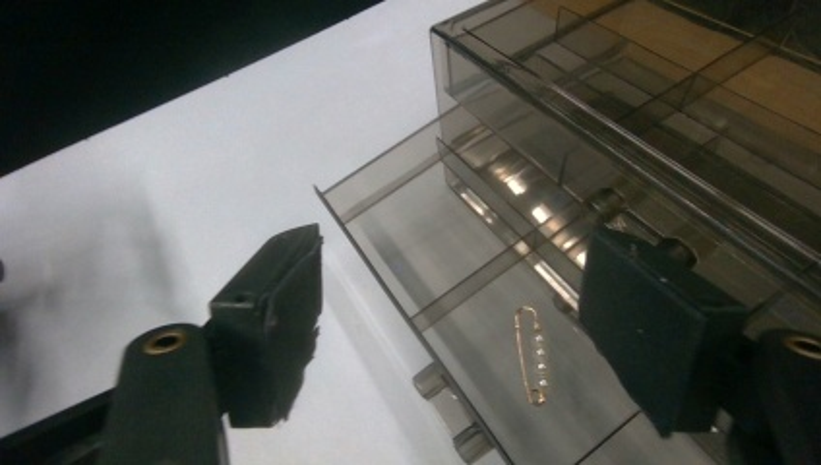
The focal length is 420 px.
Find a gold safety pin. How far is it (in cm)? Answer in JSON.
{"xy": [531, 353], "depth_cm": 19.8}
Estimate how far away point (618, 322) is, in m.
0.081
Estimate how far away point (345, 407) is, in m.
0.197
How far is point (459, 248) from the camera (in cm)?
23.7
